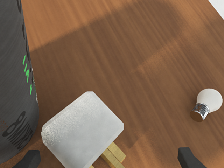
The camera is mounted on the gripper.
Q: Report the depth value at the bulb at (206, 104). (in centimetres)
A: around 17.1 centimetres
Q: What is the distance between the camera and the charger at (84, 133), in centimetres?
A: around 10.5 centimetres
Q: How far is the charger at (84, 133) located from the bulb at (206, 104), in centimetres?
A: around 12.6 centimetres
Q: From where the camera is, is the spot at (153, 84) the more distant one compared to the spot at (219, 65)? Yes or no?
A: no
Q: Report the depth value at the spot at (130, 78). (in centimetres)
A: around 18.2 centimetres
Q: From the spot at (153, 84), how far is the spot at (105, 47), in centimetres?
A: around 6.4 centimetres
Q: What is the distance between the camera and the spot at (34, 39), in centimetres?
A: around 17.2 centimetres
